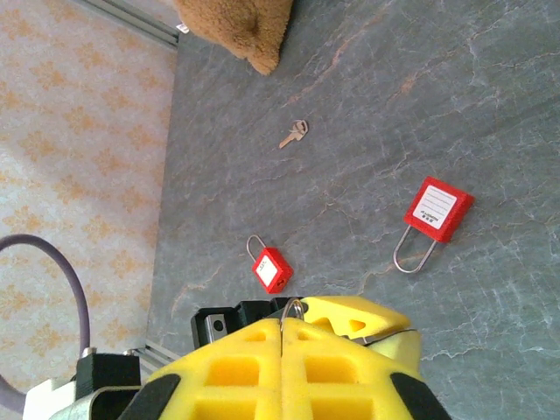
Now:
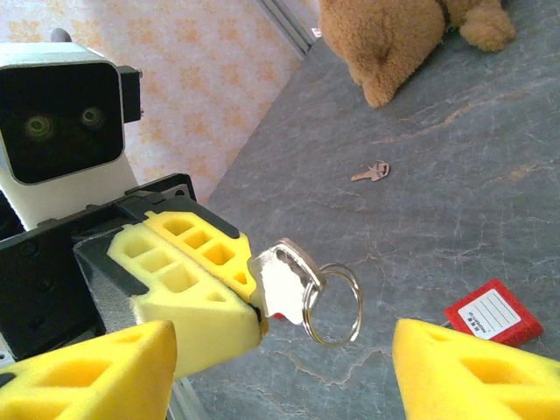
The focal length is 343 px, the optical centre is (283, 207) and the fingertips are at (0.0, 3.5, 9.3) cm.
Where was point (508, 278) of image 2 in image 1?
[436, 171]
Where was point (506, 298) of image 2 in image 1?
[441, 188]
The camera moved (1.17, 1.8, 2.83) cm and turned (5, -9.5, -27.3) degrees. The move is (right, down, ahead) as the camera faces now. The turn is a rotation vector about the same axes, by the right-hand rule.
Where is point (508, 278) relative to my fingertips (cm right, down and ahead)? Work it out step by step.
Match in image 1: (436, 171)
Lens distortion: small, but the point shifts too little to triangulate reliably
Depth ≈ 25.3 cm
Right of the camera ≈ 16.8 cm
Down from the camera ≈ 5.3 cm
From the fingertips = (right, down, depth) - fingertips = (16.8, 5.3, 25.3) - (0.0, 3.5, 9.3) = (16.8, 1.8, 16.0) cm
Between the fingers? no
